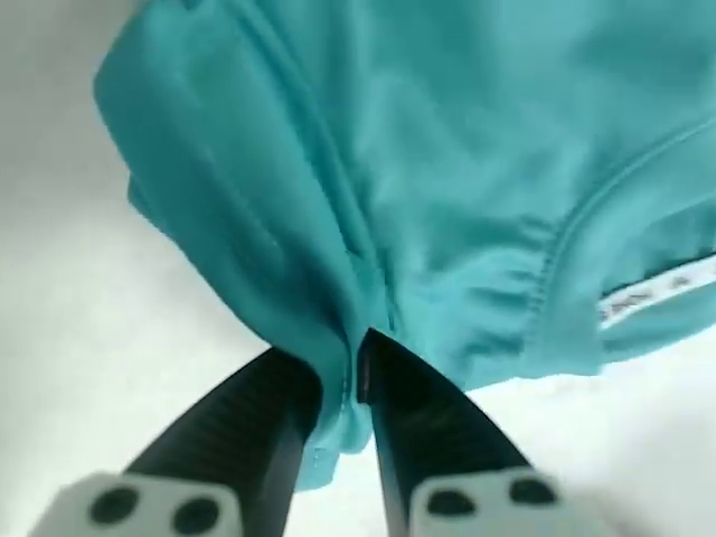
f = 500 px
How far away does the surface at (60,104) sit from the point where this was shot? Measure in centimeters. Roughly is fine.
approximately 14 cm
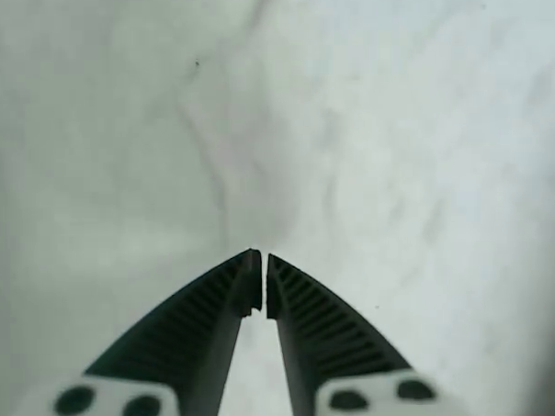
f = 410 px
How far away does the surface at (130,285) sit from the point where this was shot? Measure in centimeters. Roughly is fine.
approximately 14 cm
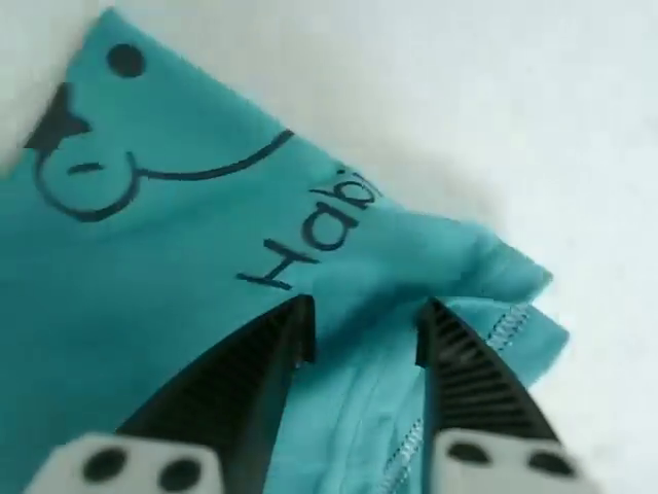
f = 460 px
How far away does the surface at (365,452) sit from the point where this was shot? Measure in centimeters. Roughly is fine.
approximately 15 cm
